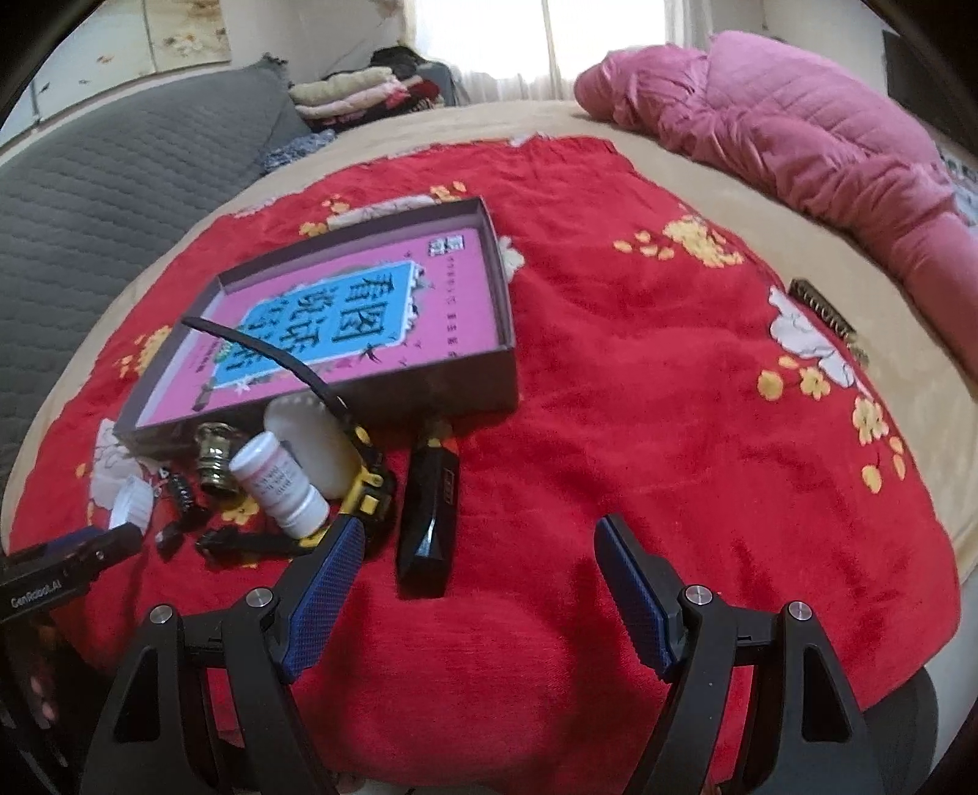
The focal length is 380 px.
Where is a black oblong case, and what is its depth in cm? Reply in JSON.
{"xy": [430, 517], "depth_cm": 14.4}
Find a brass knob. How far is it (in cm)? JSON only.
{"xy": [216, 460], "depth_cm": 17.1}
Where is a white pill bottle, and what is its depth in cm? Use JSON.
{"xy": [279, 480], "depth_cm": 14.3}
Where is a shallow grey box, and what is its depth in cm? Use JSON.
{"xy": [453, 392], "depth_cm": 18.0}
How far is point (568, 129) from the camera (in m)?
0.691
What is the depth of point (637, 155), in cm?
52.2
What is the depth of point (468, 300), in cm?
24.5
